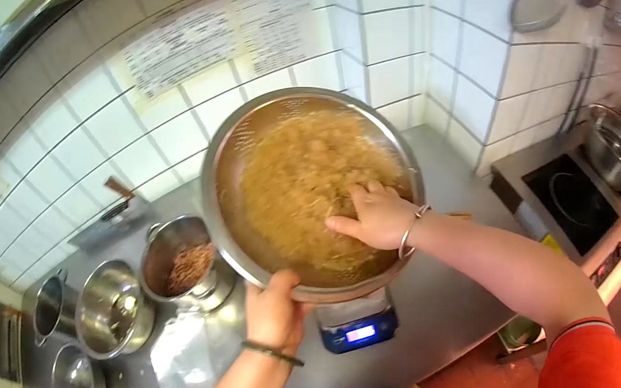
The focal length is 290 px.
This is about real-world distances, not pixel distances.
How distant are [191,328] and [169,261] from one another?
0.193 meters

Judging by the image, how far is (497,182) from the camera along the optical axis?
2.545ft

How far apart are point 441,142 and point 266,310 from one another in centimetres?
76.4

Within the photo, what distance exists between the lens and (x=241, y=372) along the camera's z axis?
0.239 metres

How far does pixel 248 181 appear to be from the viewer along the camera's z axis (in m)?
0.398

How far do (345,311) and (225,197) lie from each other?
33.0 cm

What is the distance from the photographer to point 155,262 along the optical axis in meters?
0.633

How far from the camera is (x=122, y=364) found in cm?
56.0

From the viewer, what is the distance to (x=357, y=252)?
0.373m

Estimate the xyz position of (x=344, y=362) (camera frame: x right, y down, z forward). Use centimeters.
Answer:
(6.4, 33.2, 50.7)

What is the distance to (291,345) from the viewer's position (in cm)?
26.2

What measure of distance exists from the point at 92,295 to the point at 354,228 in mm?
810

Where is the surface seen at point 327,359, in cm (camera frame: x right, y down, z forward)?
(3.0, 32.3, 50.7)

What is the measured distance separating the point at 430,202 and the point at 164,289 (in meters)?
0.777

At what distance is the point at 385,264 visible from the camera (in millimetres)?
340

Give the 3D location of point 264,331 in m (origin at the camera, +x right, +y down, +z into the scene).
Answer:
(-0.045, 0.130, 0.255)

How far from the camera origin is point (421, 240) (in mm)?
279

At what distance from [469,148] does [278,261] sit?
25.42 inches
